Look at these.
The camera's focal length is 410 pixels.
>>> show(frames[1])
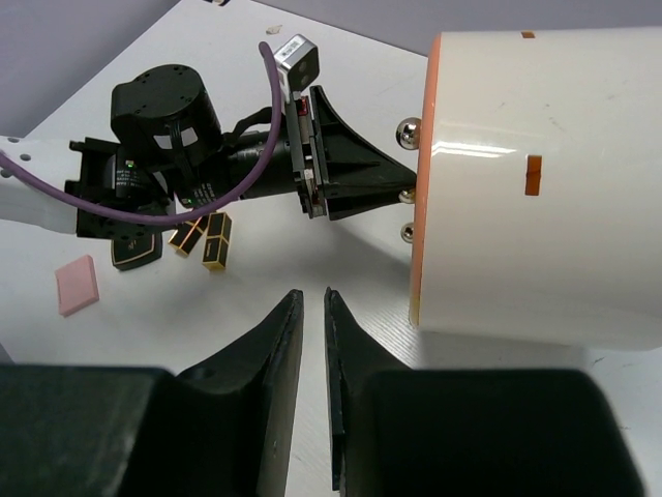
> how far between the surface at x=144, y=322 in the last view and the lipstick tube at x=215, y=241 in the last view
About 5.3 inches apart.
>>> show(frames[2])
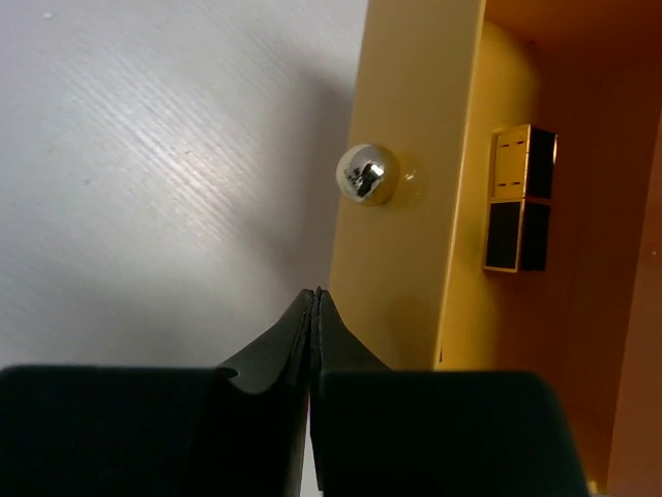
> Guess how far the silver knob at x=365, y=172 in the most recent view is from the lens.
The depth is 5.5 inches.
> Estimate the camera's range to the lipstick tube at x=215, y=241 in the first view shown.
20.3 inches, roughly.
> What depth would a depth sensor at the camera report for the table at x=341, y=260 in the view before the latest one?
The depth is 19.4 inches.
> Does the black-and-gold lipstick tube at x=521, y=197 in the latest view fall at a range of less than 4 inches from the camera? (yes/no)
no
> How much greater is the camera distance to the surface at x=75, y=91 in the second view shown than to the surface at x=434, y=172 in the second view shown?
by 3.7 inches
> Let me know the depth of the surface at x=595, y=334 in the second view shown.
Roughly 8.5 inches from the viewpoint.
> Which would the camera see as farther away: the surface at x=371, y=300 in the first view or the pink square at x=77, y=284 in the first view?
The pink square at x=77, y=284 in the first view is the more distant one.
